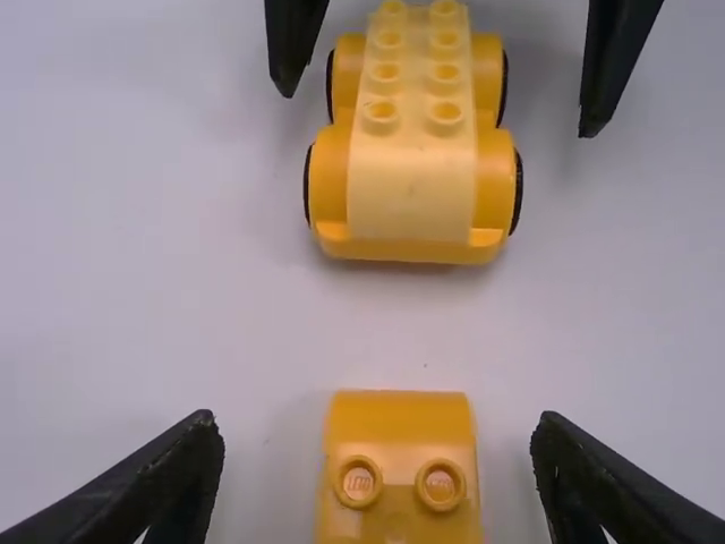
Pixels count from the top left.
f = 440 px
**So how far is pixel (x=434, y=311) from pixel (x=270, y=253)?
(A) 5.6 cm
(B) 23.3 cm
(C) 9.0 cm
(D) 14.5 cm**
(A) 5.6 cm

**Compared to pixel (x=256, y=367), how much farther from the lens is pixel (x=78, y=229)?
(A) 2.7 cm
(B) 5.1 cm**
(A) 2.7 cm

**How far is pixel (x=78, y=229) away from pixel (x=88, y=111)?
(A) 3.5 cm
(B) 6.4 cm**
(B) 6.4 cm

**How long would a straight line from pixel (x=256, y=367) to pixel (x=496, y=500) be?
(A) 3.1 cm
(B) 4.7 cm
(C) 7.1 cm**
(C) 7.1 cm

**Need to know if pixel (x=88, y=111) is further from the camera than pixel (x=287, y=285).
(A) No
(B) Yes**
(B) Yes

